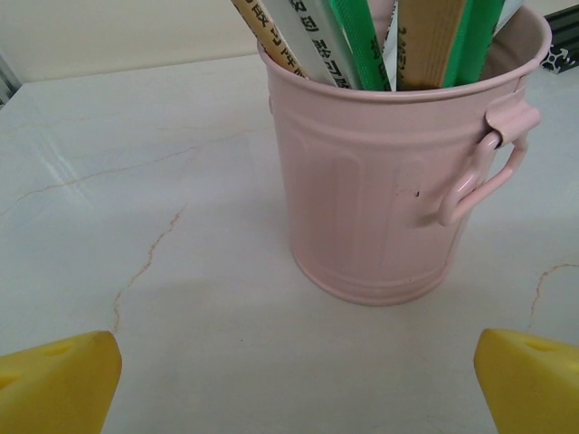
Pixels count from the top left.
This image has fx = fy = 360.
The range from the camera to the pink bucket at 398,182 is 4.6 in.
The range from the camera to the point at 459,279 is 7.1 in.
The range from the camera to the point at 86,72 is 16.5 in.
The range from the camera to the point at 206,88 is 13.3 in.
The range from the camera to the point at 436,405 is 5.6 in.
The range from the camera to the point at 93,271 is 8.1 in.
